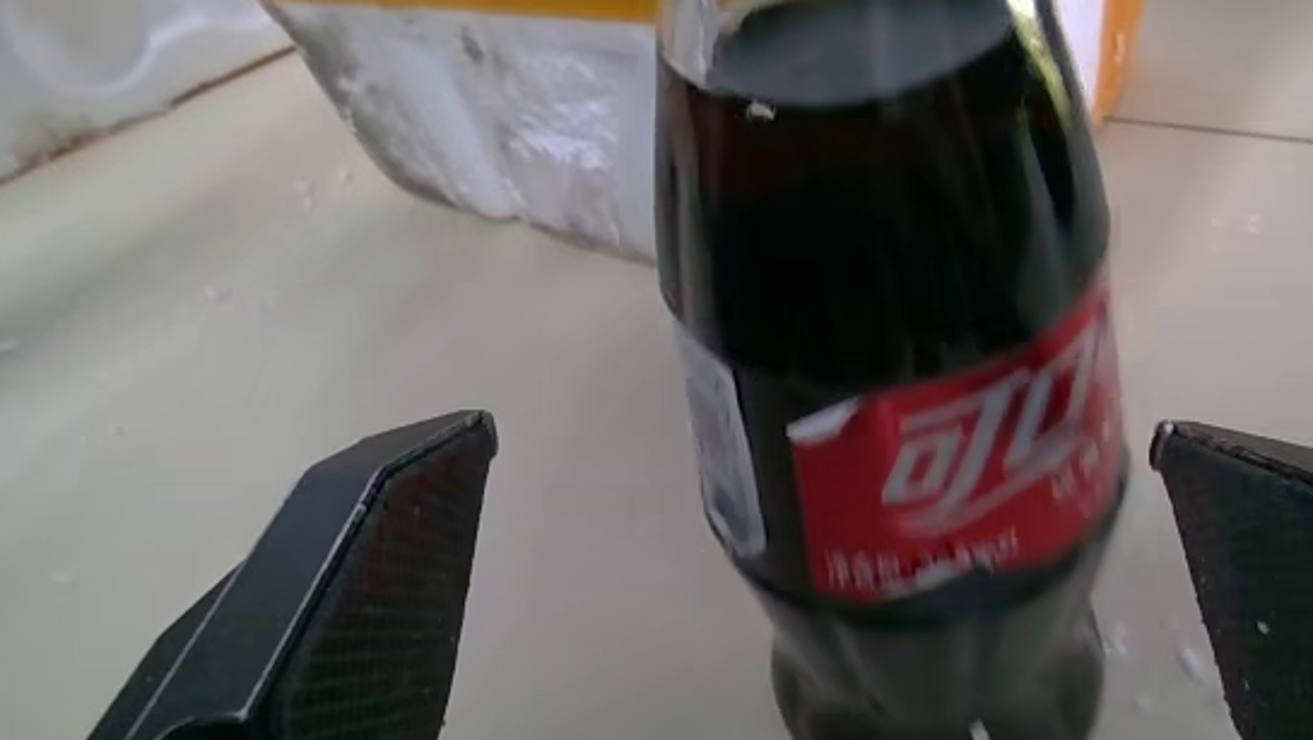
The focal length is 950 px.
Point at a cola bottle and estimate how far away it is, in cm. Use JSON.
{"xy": [880, 206], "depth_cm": 8.4}
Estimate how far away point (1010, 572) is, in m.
0.104
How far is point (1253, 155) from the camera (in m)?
0.268
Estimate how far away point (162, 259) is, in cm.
39.8
